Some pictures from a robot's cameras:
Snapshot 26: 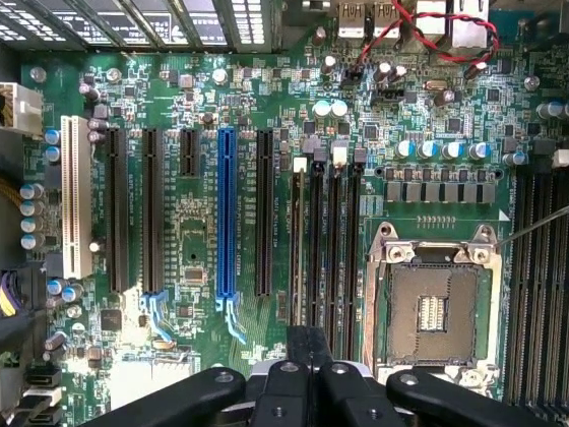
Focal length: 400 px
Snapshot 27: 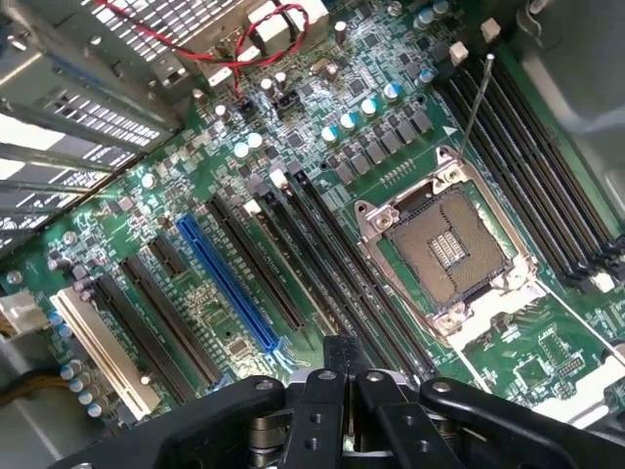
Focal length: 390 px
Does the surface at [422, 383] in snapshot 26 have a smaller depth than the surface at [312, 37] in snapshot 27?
yes
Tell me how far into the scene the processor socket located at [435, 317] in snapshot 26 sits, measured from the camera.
22.5 centimeters
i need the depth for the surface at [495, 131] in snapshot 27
21.3 centimeters
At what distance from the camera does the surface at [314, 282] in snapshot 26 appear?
22.1 centimeters
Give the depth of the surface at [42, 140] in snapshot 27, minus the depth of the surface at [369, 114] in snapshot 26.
-7.2 centimeters
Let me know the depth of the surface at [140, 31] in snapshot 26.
19.4 centimeters
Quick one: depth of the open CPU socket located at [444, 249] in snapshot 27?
22.1 centimeters
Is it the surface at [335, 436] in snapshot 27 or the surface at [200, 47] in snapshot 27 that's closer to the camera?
the surface at [335, 436] in snapshot 27
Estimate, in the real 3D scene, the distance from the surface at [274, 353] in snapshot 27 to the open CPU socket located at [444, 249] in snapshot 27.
11.3 centimeters
